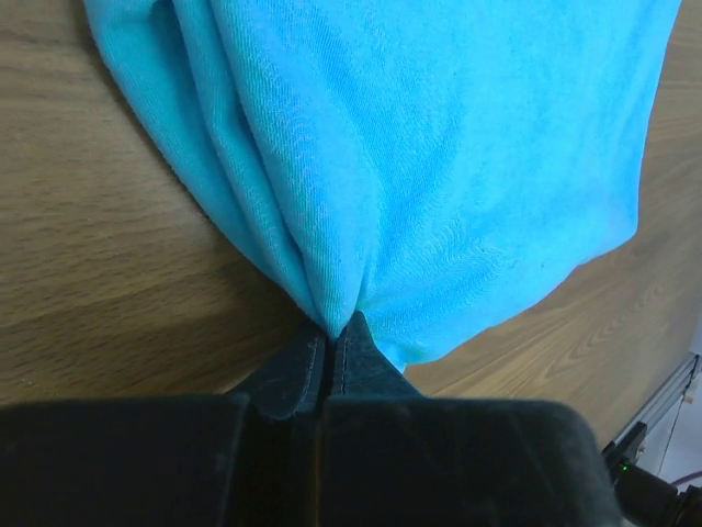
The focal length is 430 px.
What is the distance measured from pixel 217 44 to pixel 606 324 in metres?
0.38

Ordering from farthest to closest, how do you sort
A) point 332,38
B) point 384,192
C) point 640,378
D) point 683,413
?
point 683,413, point 640,378, point 384,192, point 332,38

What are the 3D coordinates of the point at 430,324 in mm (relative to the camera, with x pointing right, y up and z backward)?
(28, -20, -157)

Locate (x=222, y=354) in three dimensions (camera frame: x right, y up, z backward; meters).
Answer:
(-0.041, -0.026, -0.134)

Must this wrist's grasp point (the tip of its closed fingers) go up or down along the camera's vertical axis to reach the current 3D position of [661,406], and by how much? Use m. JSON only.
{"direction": "down", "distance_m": 0.190}

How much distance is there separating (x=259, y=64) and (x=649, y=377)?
0.62 m

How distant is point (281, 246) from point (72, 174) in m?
0.05

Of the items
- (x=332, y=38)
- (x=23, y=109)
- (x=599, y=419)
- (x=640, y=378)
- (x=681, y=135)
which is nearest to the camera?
(x=23, y=109)

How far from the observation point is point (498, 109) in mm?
162

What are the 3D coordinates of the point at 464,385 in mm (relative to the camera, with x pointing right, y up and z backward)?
(61, -65, -238)

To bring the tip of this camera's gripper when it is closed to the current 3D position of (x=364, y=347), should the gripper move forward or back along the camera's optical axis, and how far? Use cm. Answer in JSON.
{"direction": "back", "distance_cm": 4.6}

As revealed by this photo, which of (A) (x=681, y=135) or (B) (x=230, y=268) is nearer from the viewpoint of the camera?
(B) (x=230, y=268)

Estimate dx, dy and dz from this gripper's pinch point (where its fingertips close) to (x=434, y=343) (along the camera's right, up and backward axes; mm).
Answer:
(37, -12, -15)

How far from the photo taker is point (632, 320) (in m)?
0.41

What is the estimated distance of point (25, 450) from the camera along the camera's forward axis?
3.1 centimetres

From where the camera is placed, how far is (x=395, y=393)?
0.252 ft

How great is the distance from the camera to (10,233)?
0.302 feet

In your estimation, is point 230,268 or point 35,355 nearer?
point 35,355

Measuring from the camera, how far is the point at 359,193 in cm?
12.6

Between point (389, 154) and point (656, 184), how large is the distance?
12.62 inches

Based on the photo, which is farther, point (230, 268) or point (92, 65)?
point (230, 268)

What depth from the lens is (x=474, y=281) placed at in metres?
0.16

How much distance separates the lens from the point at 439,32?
136 millimetres

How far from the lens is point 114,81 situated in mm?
96

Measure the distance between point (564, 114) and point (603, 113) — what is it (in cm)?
3.9

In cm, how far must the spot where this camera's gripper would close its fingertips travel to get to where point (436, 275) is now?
3.7

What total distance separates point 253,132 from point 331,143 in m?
0.02
